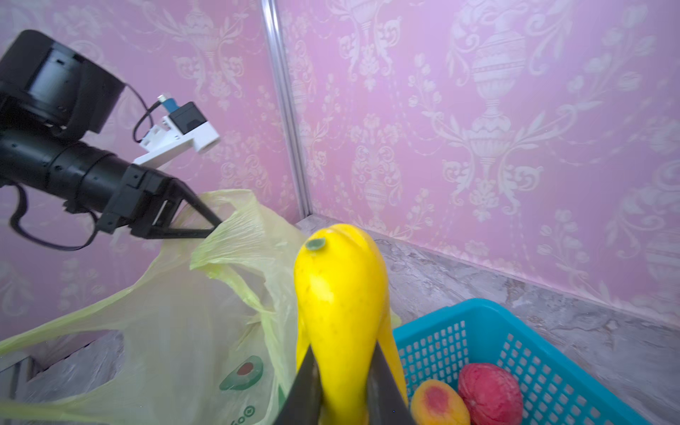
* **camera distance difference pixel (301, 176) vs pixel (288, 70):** 12.5cm
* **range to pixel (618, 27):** 32.4cm
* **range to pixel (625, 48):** 32.7cm
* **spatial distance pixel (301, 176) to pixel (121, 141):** 49.7cm
